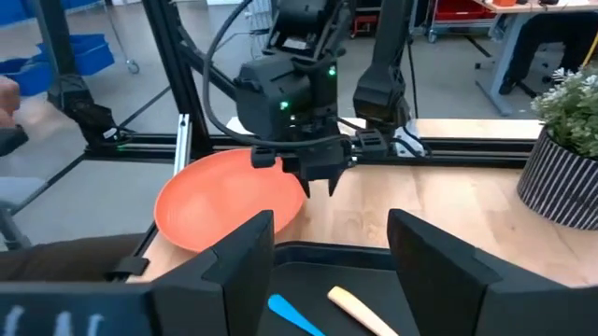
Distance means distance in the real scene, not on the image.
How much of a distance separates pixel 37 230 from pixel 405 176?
1.945 m

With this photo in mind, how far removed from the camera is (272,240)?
9.8cm

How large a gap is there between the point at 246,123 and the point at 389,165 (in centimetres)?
34.3

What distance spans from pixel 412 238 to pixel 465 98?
2.895m

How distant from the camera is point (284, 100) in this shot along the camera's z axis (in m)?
0.291

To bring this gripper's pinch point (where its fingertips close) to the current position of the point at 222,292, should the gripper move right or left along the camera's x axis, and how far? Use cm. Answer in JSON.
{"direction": "left", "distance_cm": 2.5}

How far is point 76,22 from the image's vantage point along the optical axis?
3698mm

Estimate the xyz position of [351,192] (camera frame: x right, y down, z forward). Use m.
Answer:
(0.088, 0.041, 0.520)

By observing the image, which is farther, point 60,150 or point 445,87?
point 445,87

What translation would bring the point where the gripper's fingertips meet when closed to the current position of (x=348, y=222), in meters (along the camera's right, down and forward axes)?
(0.063, 0.065, 0.359)

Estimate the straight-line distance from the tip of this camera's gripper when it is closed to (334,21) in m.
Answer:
0.251

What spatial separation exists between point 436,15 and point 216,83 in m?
3.943

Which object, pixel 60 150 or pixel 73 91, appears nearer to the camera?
pixel 73 91

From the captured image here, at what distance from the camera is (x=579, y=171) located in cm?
38.3

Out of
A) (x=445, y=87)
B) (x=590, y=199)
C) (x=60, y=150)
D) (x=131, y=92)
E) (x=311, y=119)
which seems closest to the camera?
(x=311, y=119)

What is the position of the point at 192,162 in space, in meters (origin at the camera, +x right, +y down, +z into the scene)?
(-0.222, -0.013, 0.615)

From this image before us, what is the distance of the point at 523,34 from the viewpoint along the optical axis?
7.481 ft

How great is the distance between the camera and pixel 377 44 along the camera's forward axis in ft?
1.536

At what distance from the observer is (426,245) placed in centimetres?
7.7

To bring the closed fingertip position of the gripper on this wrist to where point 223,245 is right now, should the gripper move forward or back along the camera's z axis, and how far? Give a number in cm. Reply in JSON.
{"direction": "back", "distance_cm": 3.4}

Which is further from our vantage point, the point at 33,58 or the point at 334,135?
the point at 33,58

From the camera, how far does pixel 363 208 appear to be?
1.606 ft

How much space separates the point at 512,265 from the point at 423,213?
0.435 metres

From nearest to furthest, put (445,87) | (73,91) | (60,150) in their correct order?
(73,91)
(60,150)
(445,87)

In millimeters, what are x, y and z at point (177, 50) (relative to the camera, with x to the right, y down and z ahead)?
(-206, -197, 499)

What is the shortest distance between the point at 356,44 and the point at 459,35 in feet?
4.483

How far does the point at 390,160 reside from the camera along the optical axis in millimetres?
568
